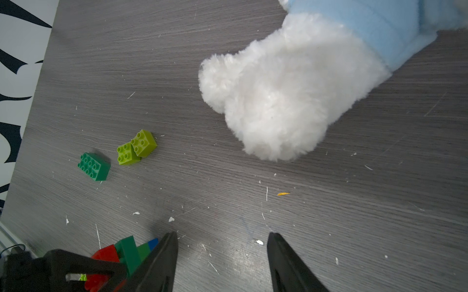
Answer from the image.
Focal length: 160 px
(1) With pixel rows counted downward from the top edge, which has the smaller row number, the teddy or the lime oblong brick seen at column 143, row 143?
Solution: the teddy
(2) Dragging both straight at the camera, does the lime oblong brick seen at column 143, row 143 reach it after the teddy?
Solution: yes
(3) If two balls were rolled at equal speed straight from the camera, one to the lime oblong brick seen at column 143, row 143 and one to the teddy, which object would be hit later, the lime oblong brick seen at column 143, row 143 or the teddy?
Solution: the lime oblong brick
(4) Which has less clearance from the photo's top edge, the teddy or the lime oblong brick seen at column 143, row 143?
Solution: the teddy
(5) If the lime oblong brick seen at column 143, row 143 is dragged toward the teddy, which side of the lime oblong brick seen at column 143, row 143 leads, right or left?
Solution: right
(6) Measuring how far the teddy is from the lime oblong brick seen at column 143, row 143, with the tape's end hooked on the lime oblong brick seen at column 143, row 143, which way does the tape run across the photo: right or left?
Solution: right
